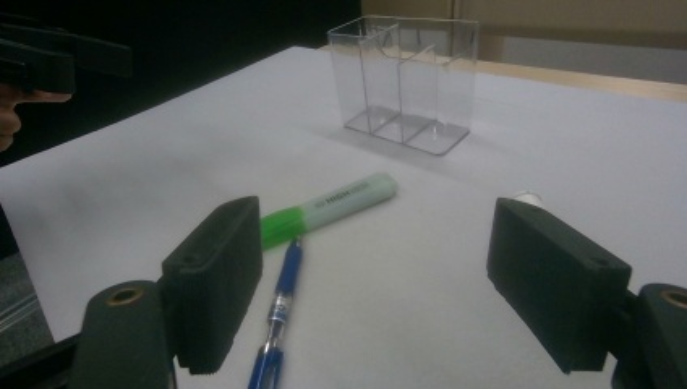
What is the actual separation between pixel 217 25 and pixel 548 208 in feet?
3.07

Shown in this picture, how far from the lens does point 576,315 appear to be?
0.229 ft

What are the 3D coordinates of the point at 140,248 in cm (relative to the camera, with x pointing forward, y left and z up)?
(28.2, 16.3, -4.4)

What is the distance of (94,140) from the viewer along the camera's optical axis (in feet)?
1.51

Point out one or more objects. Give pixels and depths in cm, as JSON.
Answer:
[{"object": "highlighter", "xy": [332, 208], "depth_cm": 27.1}]

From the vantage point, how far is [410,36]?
1.105 ft

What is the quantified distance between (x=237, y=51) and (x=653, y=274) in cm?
102.6

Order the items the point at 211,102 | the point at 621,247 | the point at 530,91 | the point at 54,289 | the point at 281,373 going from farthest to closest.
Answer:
the point at 211,102 > the point at 530,91 > the point at 54,289 > the point at 621,247 > the point at 281,373

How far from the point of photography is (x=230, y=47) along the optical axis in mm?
968

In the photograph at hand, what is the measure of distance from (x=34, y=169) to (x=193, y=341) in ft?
1.61

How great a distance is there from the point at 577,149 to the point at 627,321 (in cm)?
29.2

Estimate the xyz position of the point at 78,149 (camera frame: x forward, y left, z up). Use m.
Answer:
(0.444, 0.336, 0.056)

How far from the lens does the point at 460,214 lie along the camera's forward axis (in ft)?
0.86

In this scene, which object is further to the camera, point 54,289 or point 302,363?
point 54,289

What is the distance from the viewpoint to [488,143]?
0.33 metres

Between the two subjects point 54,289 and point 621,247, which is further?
point 54,289

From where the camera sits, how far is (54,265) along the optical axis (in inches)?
11.08

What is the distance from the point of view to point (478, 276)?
0.22 meters
